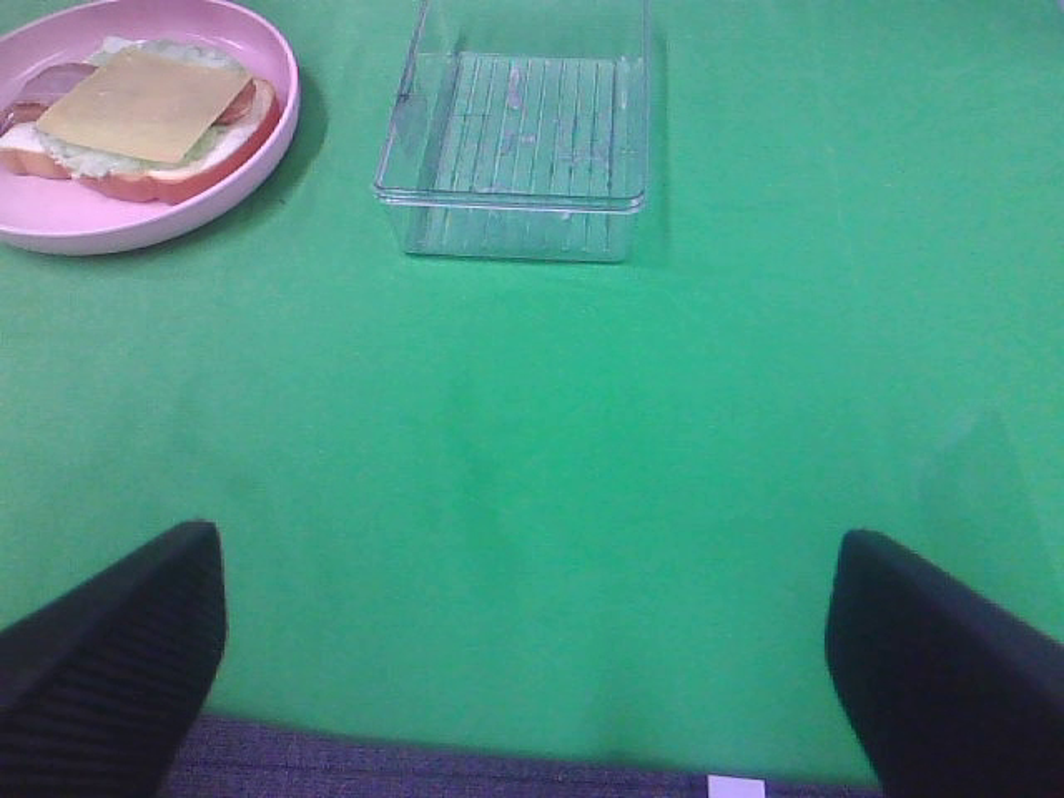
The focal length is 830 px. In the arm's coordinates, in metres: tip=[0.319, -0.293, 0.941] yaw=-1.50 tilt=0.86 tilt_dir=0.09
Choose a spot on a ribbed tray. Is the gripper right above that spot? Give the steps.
Ribbed tray: at (514, 148)
Spot straight below the gripper: (534, 729)
Gap right in the picture ≈ -0.008 m
Gap up in the picture ≈ 0.304 m
Picture right, in the arm's axes = (cos(yaw), sin(yaw)) = (cos(-1.50), sin(-1.50)) = (0.071, -0.997)
Picture up, in the arm's axes = (-sin(yaw), cos(yaw)) = (0.997, 0.071)
Move = gap right · picture right + gap up · picture up = -0.008 · (0.071, -0.997) + 0.304 · (0.997, 0.071) = (0.303, 0.030) m
Target = tip + move = (0.319, -0.293) + (0.303, 0.030) = (0.622, -0.263) m
Length of the move = √(0.303² + 0.030²) = 0.304 m
Lined up (within 0.02 m)? 0.304 ≥ 0.02, so no
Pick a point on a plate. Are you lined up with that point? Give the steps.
Plate: at (167, 223)
Spot straight below the gripper: (534, 729)
Gap right in the picture ≈ -0.182 m
Gap up in the picture ≈ 0.236 m
Picture right, in the arm's axes = (cos(yaw), sin(yaw)) = (cos(-1.50), sin(-1.50)) = (0.071, -0.997)
Picture up, in the arm's axes = (-sin(yaw), cos(yaw)) = (0.997, 0.071)
Move = gap right · picture right + gap up · picture up = -0.182 · (0.071, -0.997) + 0.236 · (0.997, 0.071) = (0.222, 0.198) m
Target = tip + move = (0.319, -0.293) + (0.222, 0.198) = (0.541, -0.095) m
Length of the move = √(0.222² + 0.198²) = 0.297 m
Lined up (within 0.02 m)? 0.297 ≥ 0.02, so no
